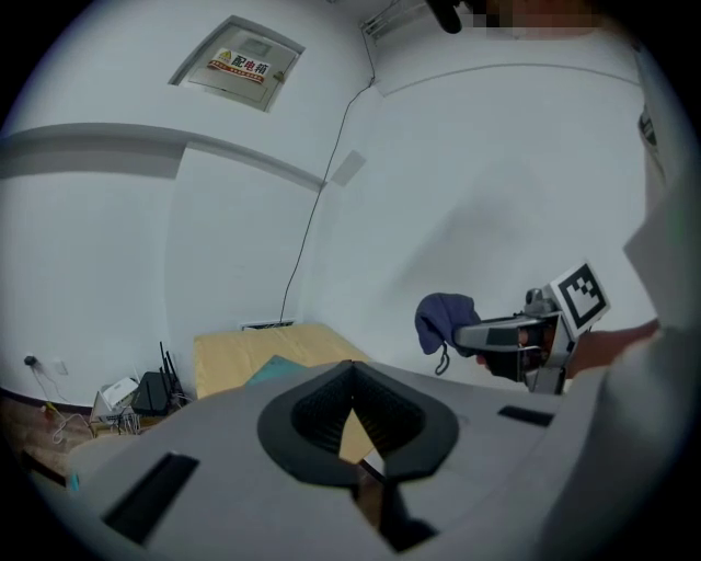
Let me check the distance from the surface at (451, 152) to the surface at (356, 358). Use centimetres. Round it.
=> Somewhere around 89 cm.
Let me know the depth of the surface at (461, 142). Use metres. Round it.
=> 0.43 m.
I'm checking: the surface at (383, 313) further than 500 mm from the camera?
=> yes
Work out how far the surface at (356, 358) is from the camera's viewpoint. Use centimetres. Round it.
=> Maybe 65 cm.
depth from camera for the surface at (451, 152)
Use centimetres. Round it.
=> 46 cm, roughly.
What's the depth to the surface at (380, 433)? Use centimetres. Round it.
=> Approximately 7 cm.
